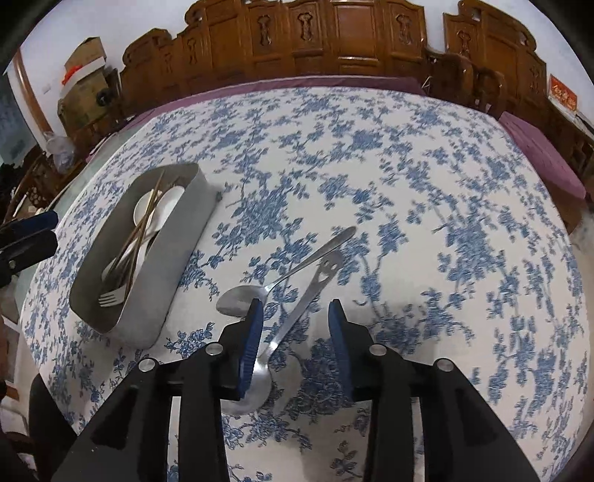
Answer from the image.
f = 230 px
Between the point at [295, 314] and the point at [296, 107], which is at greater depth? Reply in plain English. Looks like the point at [296, 107].
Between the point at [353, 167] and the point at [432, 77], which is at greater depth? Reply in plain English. Looks like the point at [432, 77].
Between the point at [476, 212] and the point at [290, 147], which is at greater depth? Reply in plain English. Looks like the point at [290, 147].
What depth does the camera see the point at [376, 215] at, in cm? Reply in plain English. It's about 22.0 cm away.
